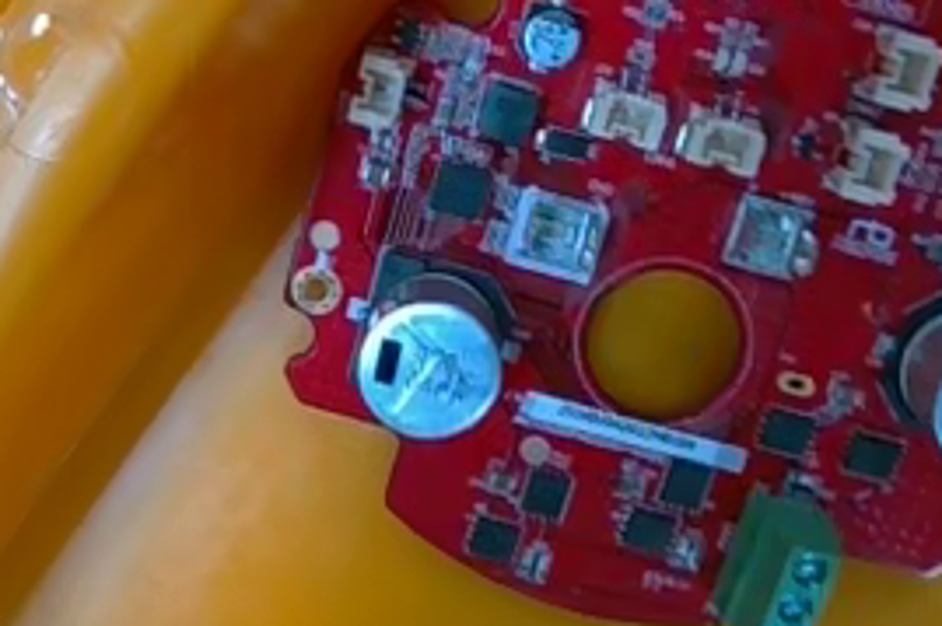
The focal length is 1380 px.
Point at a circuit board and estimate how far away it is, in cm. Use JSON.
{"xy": [838, 127], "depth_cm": 15.6}
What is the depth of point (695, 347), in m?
0.17
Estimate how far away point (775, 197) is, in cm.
15.9
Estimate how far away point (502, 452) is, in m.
0.17
